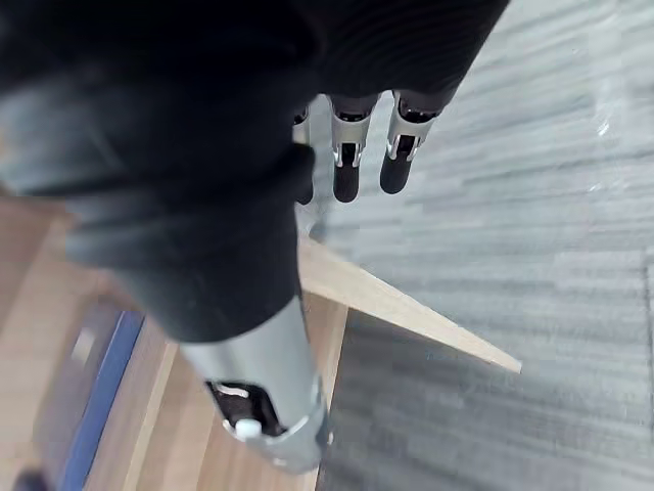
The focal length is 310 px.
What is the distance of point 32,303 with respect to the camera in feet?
1.912

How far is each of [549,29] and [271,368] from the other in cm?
103.2

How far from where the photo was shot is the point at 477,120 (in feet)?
2.502

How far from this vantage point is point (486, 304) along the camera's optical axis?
634 mm

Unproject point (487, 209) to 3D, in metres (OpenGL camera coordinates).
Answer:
(0.379, 0.106, -0.686)

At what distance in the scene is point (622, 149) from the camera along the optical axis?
1.863 ft

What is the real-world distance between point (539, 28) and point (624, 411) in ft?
2.764

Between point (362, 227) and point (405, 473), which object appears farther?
point (362, 227)

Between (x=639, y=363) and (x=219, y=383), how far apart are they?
2.226ft

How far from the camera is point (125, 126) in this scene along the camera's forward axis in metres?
0.044

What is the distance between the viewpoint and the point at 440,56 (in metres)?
0.070

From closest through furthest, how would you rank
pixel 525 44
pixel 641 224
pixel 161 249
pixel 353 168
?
1. pixel 161 249
2. pixel 353 168
3. pixel 641 224
4. pixel 525 44

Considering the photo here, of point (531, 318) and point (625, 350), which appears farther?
point (531, 318)

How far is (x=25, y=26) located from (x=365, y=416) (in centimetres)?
80.4

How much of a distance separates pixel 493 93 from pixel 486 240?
0.383 metres

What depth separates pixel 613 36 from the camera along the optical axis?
634mm

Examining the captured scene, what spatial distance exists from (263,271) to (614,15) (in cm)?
102.4

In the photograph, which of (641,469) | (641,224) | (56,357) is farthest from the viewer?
(56,357)

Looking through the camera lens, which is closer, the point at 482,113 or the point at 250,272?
the point at 250,272

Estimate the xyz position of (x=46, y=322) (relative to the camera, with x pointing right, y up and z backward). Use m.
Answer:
(-0.523, -0.127, -0.599)

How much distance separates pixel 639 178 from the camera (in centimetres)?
54.1

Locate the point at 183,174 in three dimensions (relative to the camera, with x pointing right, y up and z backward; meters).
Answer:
(-0.021, 0.013, -0.049)

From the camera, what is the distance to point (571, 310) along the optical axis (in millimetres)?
548
